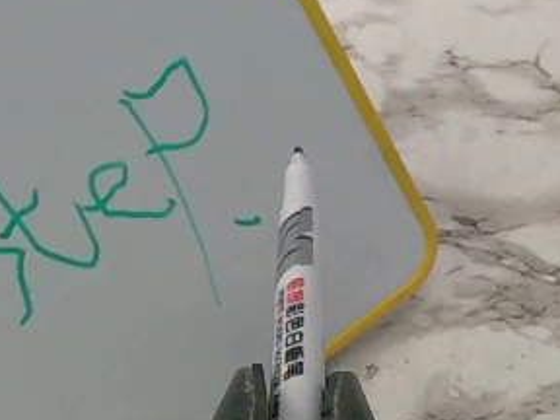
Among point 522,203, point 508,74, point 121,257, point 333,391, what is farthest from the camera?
point 508,74

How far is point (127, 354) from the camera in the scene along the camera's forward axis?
0.309 meters

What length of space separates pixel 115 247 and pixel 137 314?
29 mm

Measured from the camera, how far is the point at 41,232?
0.283 meters

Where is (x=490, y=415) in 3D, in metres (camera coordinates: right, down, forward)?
(0.092, 0.090, 0.321)

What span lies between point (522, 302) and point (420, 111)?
137 millimetres

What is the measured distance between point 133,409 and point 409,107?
0.232 m

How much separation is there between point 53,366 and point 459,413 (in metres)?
0.172

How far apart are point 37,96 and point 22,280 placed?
0.068m

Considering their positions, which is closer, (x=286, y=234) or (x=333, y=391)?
(x=333, y=391)

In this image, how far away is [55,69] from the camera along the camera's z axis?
0.878 ft

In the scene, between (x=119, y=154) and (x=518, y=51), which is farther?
(x=518, y=51)

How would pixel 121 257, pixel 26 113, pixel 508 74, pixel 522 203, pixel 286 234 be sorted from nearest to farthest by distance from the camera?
1. pixel 286 234
2. pixel 26 113
3. pixel 121 257
4. pixel 522 203
5. pixel 508 74

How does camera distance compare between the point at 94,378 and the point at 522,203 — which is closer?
the point at 94,378

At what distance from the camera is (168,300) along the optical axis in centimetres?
30.8

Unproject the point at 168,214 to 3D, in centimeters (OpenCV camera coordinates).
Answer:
(-4.2, 0.2, 29.7)

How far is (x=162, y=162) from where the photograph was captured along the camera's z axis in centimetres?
29.0

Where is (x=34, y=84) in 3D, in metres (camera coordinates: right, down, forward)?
(-0.082, -0.041, 0.267)

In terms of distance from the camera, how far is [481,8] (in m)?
0.470

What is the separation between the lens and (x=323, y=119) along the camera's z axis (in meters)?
0.307

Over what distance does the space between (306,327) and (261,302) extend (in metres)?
0.173

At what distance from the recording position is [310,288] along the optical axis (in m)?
0.162

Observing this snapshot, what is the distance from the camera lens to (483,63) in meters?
0.444
